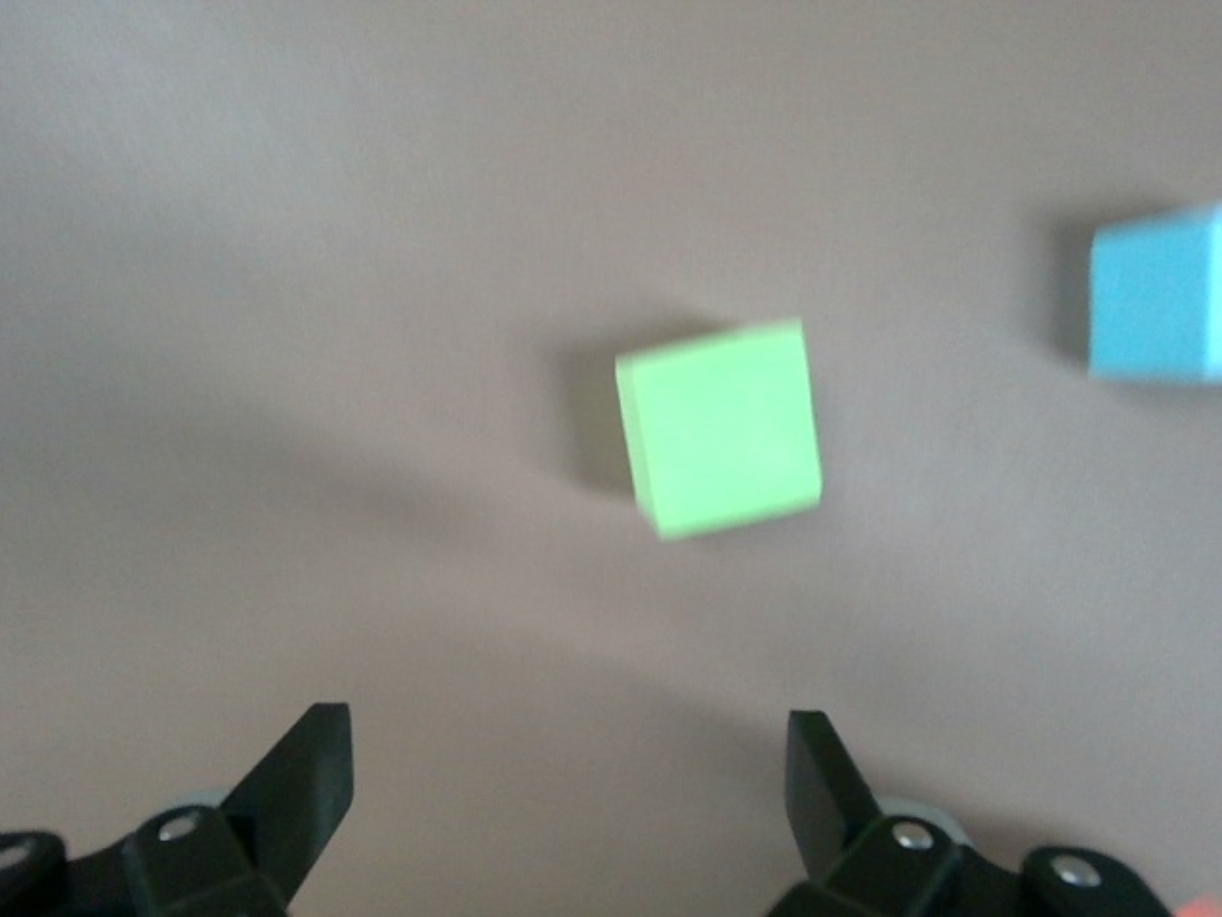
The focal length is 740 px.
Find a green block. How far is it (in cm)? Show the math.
Location: (720, 426)
Edge pixels: (704, 337), (740, 525)
Span in pixels = sqrt((740 - 704)**2 + (525 - 337)**2) = 191 px
Physical span ~ 6.4 cm
Depth = focal length * physical span / span in pixels = 740 * 6.4 / 191 = 24.8 cm
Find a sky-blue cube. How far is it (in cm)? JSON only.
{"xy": [1156, 291], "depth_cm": 28.4}
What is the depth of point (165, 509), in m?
0.29
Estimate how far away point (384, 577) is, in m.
0.30
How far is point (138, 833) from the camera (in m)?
0.10
